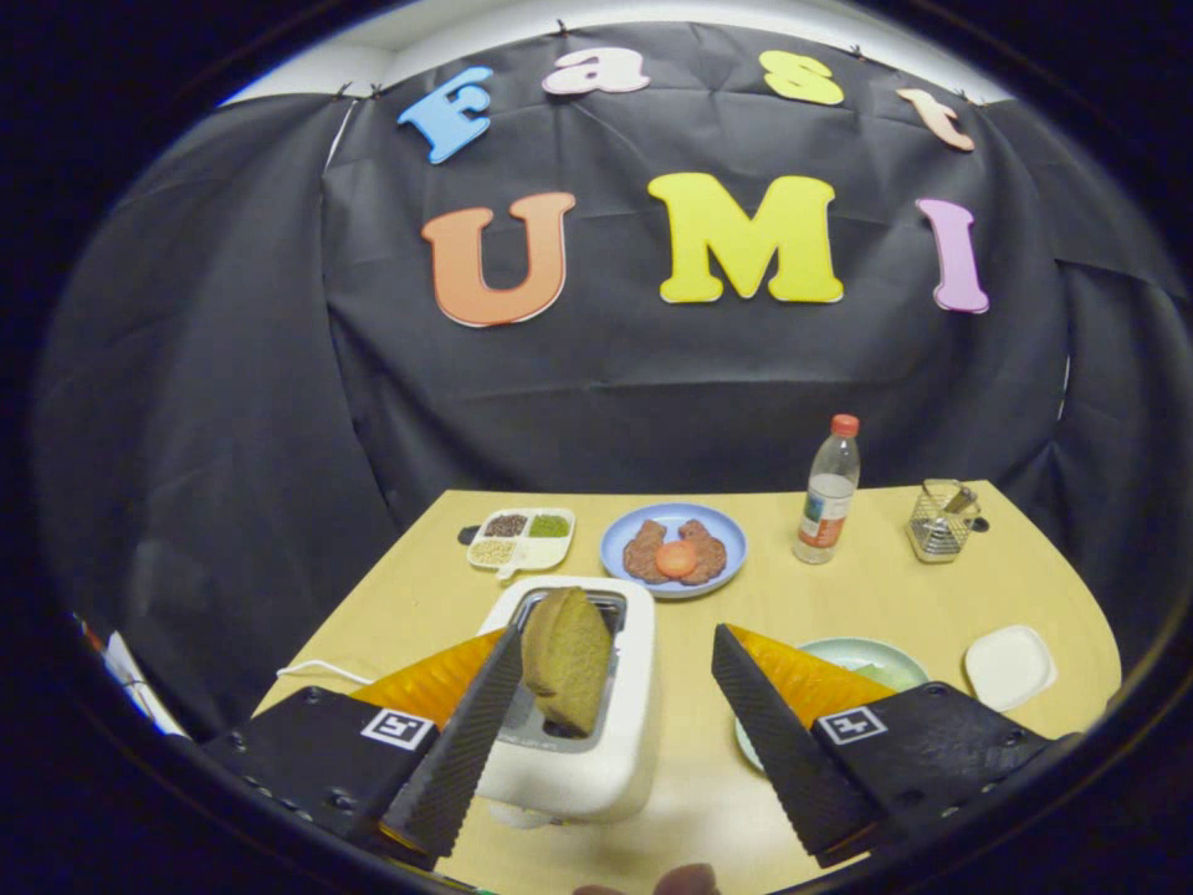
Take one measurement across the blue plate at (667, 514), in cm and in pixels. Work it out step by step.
True size ≈ 20.8 cm
Edge pixels: (600, 551), (746, 551)
Size in the image = 746 − 600 = 146 px
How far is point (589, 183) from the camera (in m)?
0.610
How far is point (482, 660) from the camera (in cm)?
10.9
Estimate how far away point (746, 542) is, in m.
0.532
